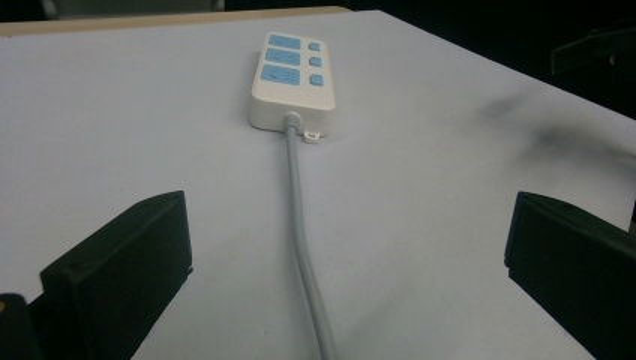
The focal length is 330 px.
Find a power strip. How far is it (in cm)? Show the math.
Position in the image: (293, 89)
Opposite edges: (255, 79), (333, 94)
Apparent span = sqrt((333 - 255)^2 + (94 - 79)^2) = 79 px
Actual span ≈ 6.9 cm
Distance from the camera = focal length * actual span / apparent span = 330 * 6.9 / 79 = 28.8 cm
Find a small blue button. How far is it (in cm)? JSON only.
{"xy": [317, 78], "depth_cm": 30.5}
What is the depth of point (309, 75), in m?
0.307
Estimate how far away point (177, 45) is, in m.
0.366
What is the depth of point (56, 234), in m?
0.174
